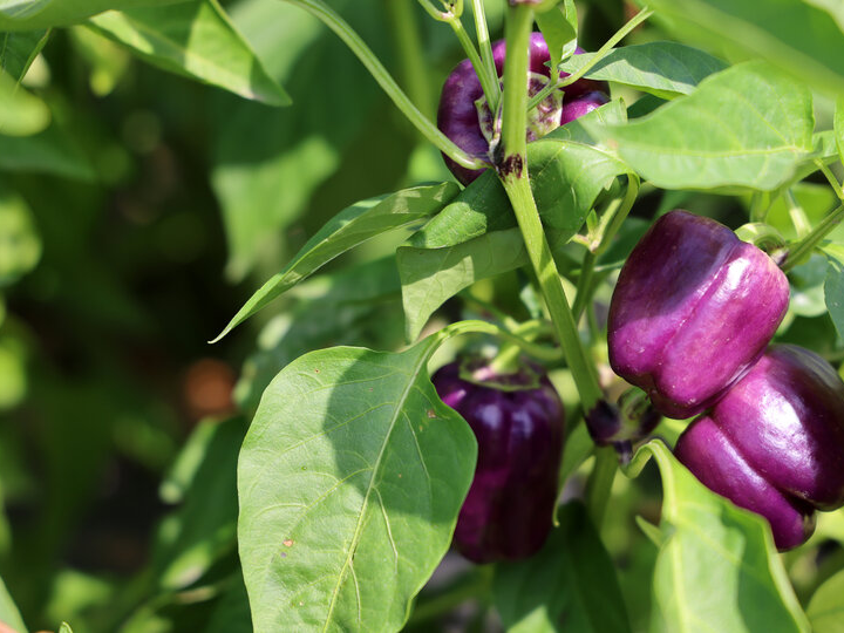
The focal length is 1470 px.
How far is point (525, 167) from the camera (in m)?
0.52
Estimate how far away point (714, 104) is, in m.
0.47
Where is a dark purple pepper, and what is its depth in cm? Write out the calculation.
Position in the image: (693, 313)
Edge pixels: (655, 407), (728, 229)
Apparent size = sqrt((728 - 655)^2 + (407 - 229)^2) = 192 px
True size: about 7.1 cm
Distance from the camera = focal length * true size / apparent size = 1470 * 7.1 / 192 = 54.4 cm
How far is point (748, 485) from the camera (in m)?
0.55
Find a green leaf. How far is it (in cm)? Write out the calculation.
Position in the image: (347, 237)
Edge pixels: (213, 340), (453, 183)
Apparent size = sqrt((453 - 213)^2 + (340 - 183)^2) = 287 px
True size: about 10.3 cm
Distance from the camera = focal length * true size / apparent size = 1470 * 10.3 / 287 = 52.8 cm
